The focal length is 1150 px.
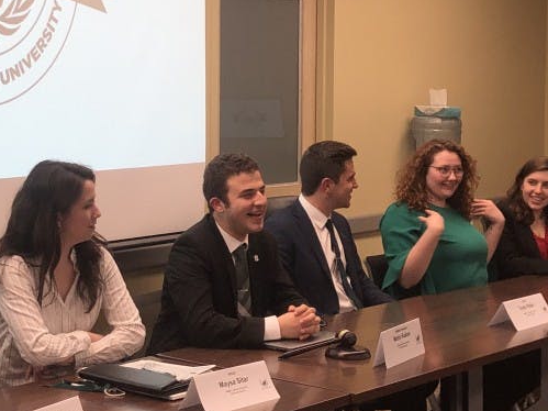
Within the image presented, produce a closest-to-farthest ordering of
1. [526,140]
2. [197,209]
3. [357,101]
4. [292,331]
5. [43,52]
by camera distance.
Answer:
[292,331] < [43,52] < [197,209] < [357,101] < [526,140]

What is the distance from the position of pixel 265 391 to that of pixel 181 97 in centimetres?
232

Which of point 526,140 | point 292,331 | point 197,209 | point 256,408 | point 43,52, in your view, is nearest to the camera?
point 256,408

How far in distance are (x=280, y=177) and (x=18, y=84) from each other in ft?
6.24

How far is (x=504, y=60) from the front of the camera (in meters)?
7.01

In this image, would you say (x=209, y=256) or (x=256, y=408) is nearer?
(x=256, y=408)

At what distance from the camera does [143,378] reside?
2668 millimetres

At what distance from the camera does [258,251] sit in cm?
358

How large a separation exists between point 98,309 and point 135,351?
0.51 ft

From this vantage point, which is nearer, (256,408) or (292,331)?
(256,408)

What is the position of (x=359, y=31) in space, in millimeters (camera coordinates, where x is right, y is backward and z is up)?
(438, -5855, 891)

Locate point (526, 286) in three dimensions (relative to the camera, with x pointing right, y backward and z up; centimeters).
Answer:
(93, -429, -30)

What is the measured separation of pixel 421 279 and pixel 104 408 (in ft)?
6.47

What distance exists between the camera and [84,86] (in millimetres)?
4309

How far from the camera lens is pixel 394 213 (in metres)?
4.25

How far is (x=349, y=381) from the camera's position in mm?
2797

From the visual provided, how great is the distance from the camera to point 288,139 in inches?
224

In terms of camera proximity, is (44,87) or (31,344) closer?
(31,344)

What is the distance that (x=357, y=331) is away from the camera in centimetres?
340

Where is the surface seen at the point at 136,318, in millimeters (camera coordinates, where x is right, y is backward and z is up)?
(-376, -3146, -308)

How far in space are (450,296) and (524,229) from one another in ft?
2.47

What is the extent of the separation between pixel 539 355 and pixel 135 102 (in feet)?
5.98

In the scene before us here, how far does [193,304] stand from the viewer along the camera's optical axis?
10.5 feet
